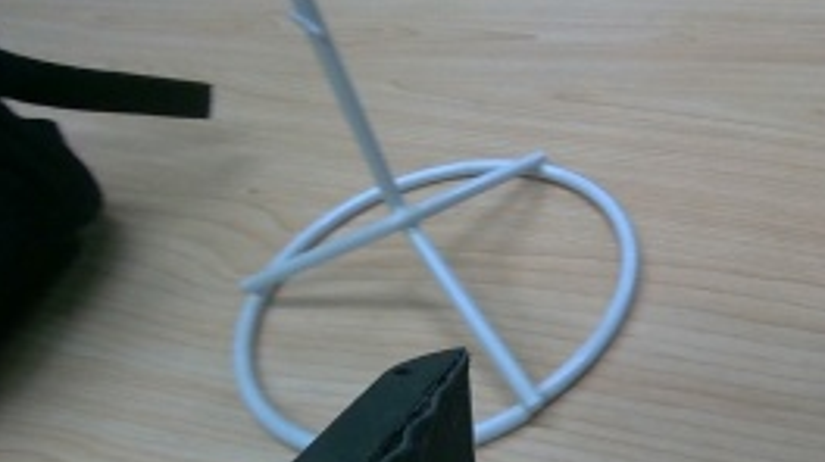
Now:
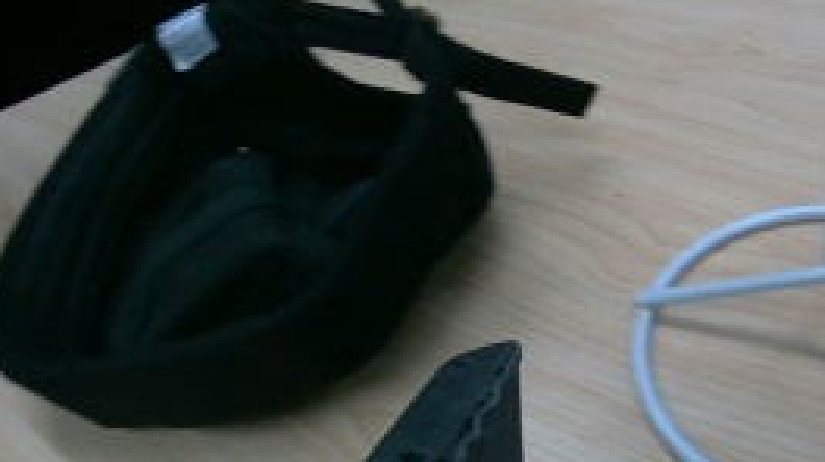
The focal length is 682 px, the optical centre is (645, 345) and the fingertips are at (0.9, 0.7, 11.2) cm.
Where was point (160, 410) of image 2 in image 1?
out of view
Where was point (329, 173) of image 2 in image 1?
out of view
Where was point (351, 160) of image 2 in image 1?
out of view
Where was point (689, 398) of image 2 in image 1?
[288, 370]
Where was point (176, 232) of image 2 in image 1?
out of view
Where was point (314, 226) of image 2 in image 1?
out of view
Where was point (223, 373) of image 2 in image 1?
out of view
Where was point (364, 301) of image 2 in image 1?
out of view
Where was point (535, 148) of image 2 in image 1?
[177, 159]
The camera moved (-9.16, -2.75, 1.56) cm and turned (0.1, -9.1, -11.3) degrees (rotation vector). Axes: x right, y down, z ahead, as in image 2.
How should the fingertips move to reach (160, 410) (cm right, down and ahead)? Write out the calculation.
Match in image 1: out of view, so can't triangulate
Estimated depth ≈ 21.3 cm
Right of the camera ≈ -15.3 cm
Down from the camera ≈ 2.1 cm
Offset = (right, down, depth) - fingertips = (-15.3, 2.1, 21.3) - (0.9, 0.7, 11.2) = (-16.2, 1.4, 10.1) cm
If I closed now, would that point be between the fingertips? no
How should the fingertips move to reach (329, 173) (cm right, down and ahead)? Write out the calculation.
Match in image 1: out of view, so can't triangulate
Estimated depth ≈ 31.0 cm
Right of the camera ≈ -14.5 cm
Down from the camera ≈ -7.9 cm
Offset = (right, down, depth) - fingertips = (-14.5, -7.9, 31.0) - (0.9, 0.7, 11.2) = (-15.4, -8.6, 19.8) cm
If I closed now, would that point be between the fingertips? no
